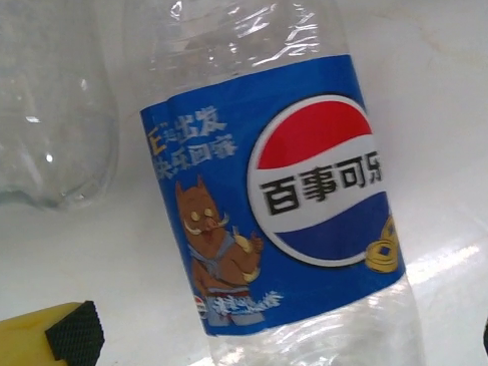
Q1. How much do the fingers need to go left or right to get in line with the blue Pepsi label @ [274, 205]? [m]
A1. 0.005 meters to the left.

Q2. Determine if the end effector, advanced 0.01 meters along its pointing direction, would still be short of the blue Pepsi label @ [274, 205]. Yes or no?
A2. Yes.

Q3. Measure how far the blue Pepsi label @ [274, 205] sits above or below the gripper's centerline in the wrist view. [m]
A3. 0.012 meters up.

